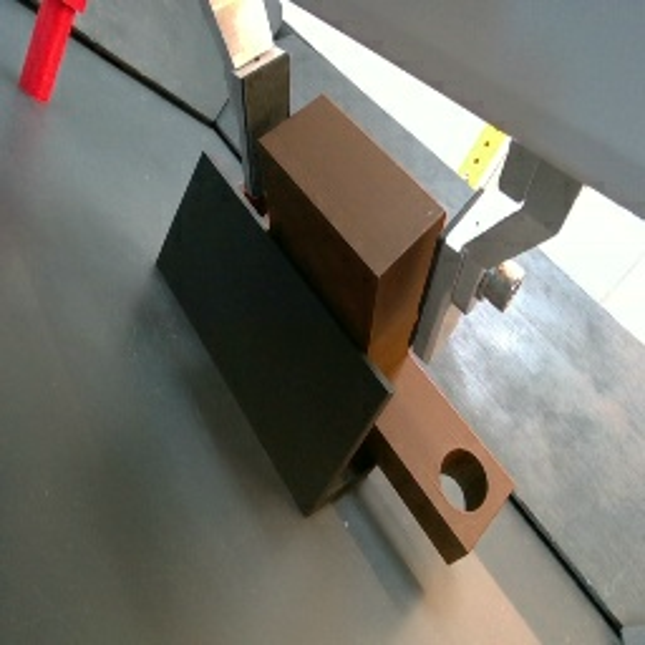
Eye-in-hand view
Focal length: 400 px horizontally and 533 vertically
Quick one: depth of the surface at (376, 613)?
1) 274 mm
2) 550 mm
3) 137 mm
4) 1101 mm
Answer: 3) 137 mm
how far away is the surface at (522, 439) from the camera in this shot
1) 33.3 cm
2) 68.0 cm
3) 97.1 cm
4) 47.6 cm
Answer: 1) 33.3 cm
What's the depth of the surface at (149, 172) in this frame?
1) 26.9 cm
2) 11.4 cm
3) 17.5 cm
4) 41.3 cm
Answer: 1) 26.9 cm
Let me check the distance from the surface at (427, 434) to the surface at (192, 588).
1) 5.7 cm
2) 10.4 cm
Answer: 2) 10.4 cm
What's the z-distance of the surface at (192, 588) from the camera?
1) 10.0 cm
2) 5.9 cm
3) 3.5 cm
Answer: 1) 10.0 cm
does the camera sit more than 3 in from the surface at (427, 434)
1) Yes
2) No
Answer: 1) Yes
